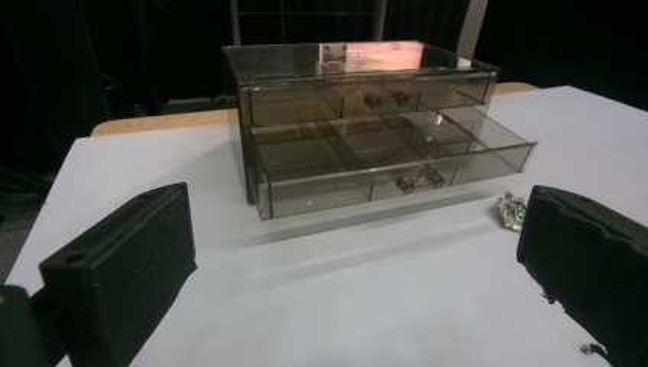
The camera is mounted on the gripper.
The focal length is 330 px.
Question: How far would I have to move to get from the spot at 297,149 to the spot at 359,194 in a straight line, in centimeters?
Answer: 7.5

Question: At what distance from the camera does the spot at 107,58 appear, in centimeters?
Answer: 126.8

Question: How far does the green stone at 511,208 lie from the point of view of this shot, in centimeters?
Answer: 28.3

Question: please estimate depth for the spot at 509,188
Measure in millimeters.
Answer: 329

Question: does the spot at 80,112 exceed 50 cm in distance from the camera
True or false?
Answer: True

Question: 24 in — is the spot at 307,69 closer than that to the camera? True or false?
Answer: True

